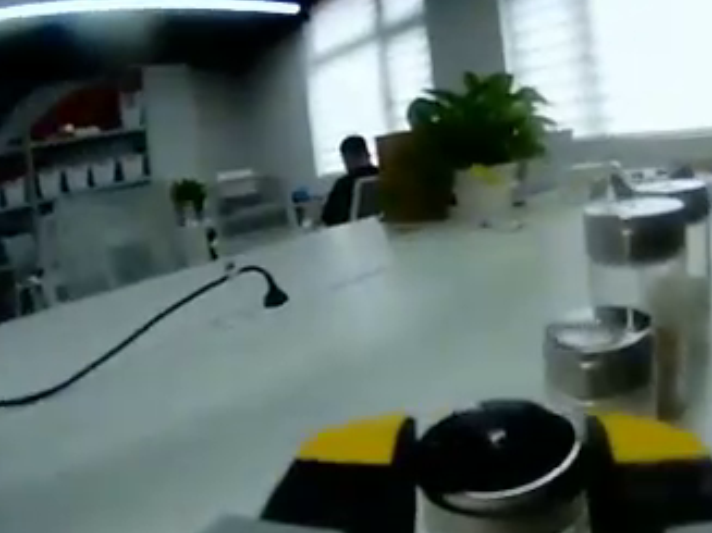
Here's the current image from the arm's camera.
> Estimate the real-world distance between the potted plant at (477, 127) and pixel (173, 392). Use inches.
Straight line: 35.9 in.
> Find the depth of pixel (606, 157). Use inches.
The depth is 89.6 in.
> How far are pixel (408, 183) and pixel (514, 266) from each other in inches?
Looks like 25.5 in.
> Work out whether pixel (408, 183) or the potted plant at (477, 127) is the more distant one.
It would be pixel (408, 183).
> Relative to the camera, is pixel (671, 159) farther off than pixel (192, 92)? Answer yes or no.
no
> Tell me the depth offset from pixel (671, 266) to pixel (173, 392). Use inches.
It's 8.5 in deeper.
